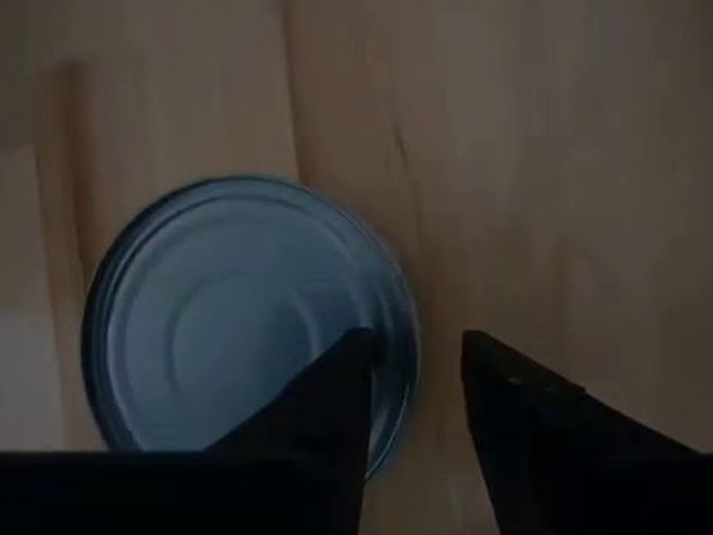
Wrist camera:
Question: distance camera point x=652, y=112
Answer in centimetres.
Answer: About 12.2 cm from the camera.

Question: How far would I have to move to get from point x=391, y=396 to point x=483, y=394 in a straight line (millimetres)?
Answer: About 31 mm.

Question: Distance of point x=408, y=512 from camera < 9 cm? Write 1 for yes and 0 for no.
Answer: 0

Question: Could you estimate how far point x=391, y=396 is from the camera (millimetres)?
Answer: Maybe 115 mm.

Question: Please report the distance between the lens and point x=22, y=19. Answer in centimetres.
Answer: 17.0 cm from the camera.

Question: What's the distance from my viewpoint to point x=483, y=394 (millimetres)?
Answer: It's 89 mm away.

